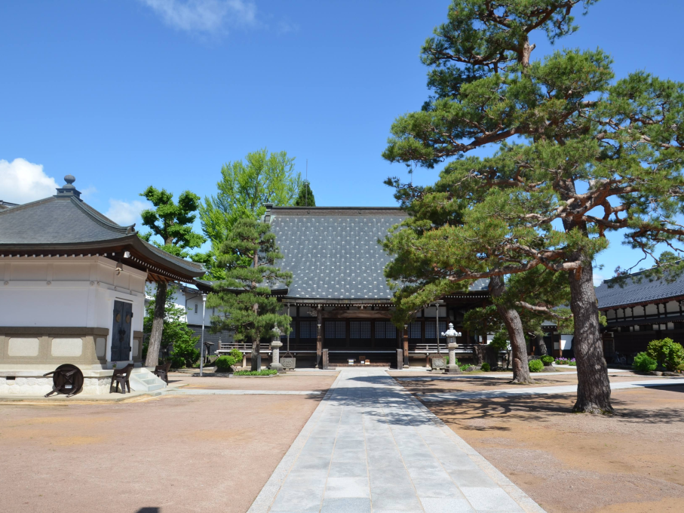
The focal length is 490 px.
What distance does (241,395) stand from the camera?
14.6 metres

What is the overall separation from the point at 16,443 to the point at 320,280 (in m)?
21.0

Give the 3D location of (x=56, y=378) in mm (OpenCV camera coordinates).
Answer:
(-7683, 3285, 13434)

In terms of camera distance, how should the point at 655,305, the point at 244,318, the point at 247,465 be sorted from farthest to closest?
the point at 655,305 > the point at 244,318 > the point at 247,465

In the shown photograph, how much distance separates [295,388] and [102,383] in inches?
230

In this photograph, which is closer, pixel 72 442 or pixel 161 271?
pixel 72 442

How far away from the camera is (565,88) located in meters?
9.99

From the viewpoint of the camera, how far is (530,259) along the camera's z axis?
10.8 m

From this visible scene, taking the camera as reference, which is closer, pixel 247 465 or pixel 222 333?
pixel 247 465

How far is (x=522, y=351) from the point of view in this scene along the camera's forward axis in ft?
59.2

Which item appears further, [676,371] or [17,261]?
[676,371]

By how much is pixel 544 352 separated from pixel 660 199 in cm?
2281

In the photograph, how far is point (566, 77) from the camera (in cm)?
961

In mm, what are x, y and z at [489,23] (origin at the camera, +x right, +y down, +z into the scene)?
(3565, -5638, 11893)

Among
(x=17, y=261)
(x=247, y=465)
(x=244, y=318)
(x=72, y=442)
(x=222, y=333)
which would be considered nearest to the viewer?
(x=247, y=465)

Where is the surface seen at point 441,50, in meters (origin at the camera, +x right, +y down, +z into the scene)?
(2.51, -5.20, 12.40)

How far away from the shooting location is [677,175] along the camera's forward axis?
8669 millimetres

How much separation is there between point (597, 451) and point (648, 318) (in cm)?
2517

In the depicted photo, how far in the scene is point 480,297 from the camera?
25580 millimetres

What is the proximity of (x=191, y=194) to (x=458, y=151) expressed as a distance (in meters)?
15.5

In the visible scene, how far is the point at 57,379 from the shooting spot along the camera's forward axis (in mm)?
13442

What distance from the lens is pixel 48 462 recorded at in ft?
21.7

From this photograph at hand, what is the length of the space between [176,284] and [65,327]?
1513 cm
